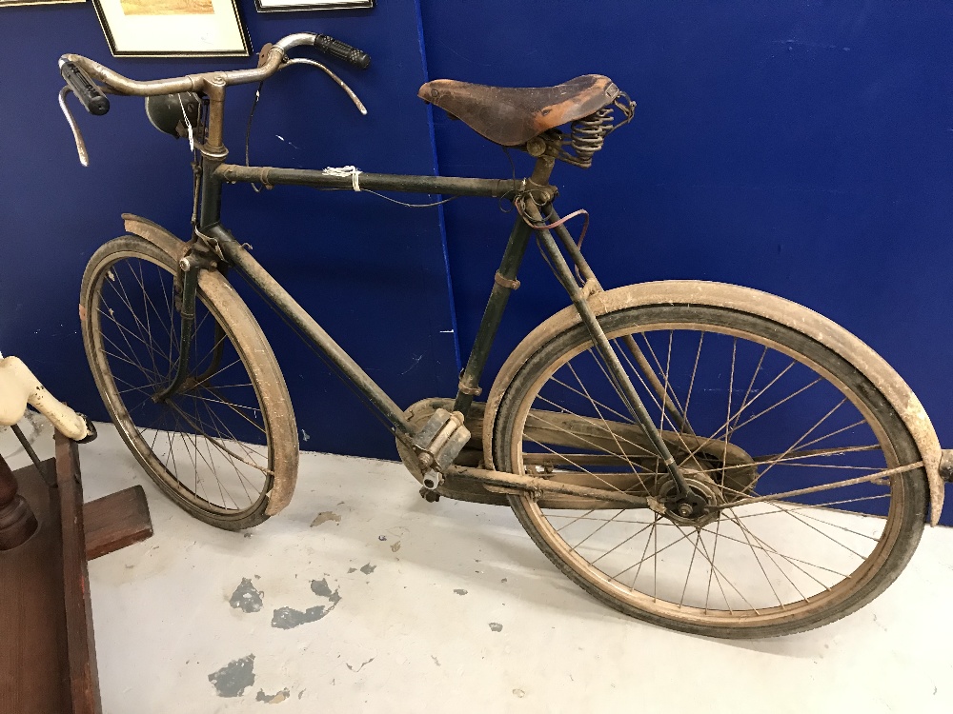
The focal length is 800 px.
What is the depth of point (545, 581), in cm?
156.2
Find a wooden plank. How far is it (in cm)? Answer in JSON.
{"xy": [116, 522], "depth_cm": 173.2}
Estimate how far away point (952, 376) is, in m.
1.429
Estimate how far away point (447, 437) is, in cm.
140.8
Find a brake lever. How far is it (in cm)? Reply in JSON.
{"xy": [332, 76], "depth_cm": 133.6}
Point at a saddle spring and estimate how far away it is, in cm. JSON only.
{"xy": [595, 131], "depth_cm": 111.4}
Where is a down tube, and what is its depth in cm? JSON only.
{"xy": [310, 328], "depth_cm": 140.3}
